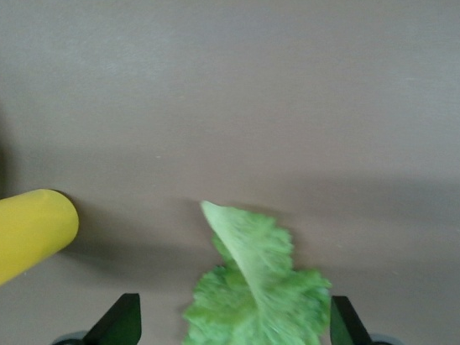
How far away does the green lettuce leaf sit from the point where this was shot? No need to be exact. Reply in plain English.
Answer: Looks like 9 inches.
